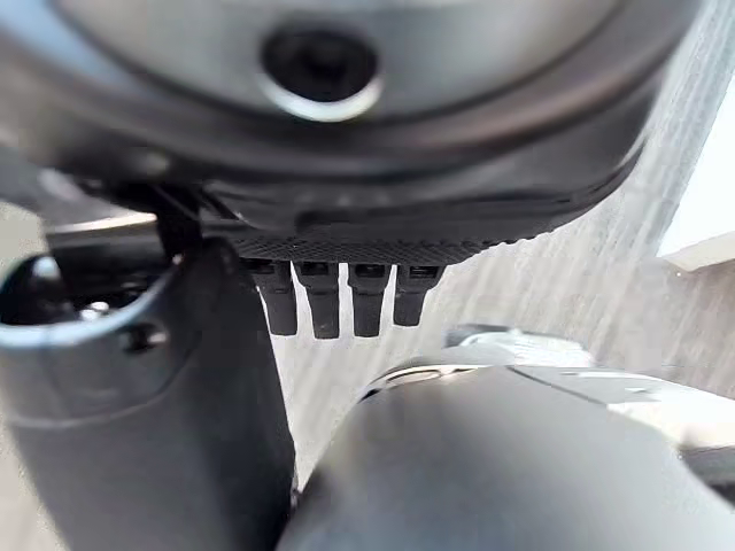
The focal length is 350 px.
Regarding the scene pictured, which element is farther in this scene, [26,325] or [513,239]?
[513,239]

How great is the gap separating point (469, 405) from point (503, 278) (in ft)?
2.08

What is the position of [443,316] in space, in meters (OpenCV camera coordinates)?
(0.158, 0.058, 0.702)

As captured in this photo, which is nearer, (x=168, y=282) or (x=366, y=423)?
(x=168, y=282)

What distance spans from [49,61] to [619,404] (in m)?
0.14

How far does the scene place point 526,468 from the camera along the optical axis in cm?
7.7

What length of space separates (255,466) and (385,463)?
35 millimetres

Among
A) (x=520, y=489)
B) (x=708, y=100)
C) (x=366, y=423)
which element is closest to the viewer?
(x=520, y=489)

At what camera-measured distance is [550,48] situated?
42 millimetres

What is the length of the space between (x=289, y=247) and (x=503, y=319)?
0.67 m

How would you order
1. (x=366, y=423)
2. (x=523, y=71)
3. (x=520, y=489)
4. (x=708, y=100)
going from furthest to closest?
(x=708, y=100) → (x=366, y=423) → (x=520, y=489) → (x=523, y=71)

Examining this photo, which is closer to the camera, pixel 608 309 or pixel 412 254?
pixel 412 254

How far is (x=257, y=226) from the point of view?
6.7 centimetres

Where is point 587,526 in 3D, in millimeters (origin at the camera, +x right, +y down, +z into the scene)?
(40, 43, 62)

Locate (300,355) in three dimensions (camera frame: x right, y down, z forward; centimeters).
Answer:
(-14.1, 14.6, 74.4)

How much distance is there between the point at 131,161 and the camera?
0.05 m

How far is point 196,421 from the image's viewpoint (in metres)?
0.05

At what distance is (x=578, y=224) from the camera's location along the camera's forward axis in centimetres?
67.1

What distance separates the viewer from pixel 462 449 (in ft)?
0.28

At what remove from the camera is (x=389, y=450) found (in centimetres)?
9.0

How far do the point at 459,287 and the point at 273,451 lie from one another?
0.67 meters

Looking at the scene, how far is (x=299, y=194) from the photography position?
57mm

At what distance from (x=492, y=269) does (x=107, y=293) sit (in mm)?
702
